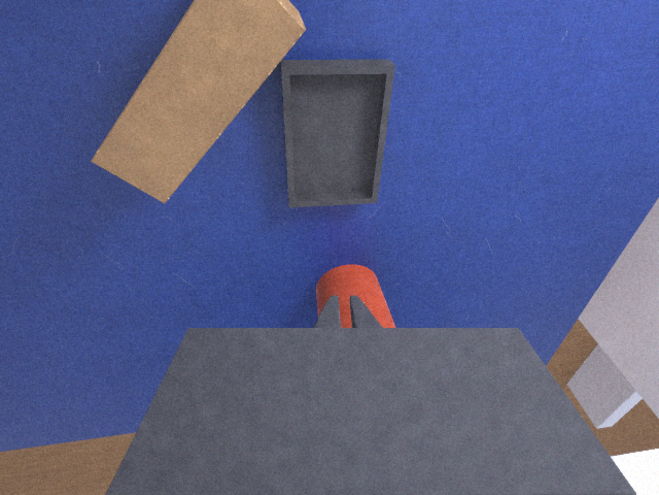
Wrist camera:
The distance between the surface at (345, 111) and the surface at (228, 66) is 10.8 centimeters.
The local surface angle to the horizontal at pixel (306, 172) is 0 deg.
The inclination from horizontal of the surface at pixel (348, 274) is 87 deg.
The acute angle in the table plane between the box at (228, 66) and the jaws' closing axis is 46 deg.
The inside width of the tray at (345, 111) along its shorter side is 6.9 centimeters.
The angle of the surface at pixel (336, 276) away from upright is 3 deg.
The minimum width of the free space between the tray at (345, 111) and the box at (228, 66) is 1.0 centimeters.
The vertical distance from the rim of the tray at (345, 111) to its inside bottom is 1.1 centimeters.
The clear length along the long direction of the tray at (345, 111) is 10.5 centimeters.
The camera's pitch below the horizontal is 49 deg.
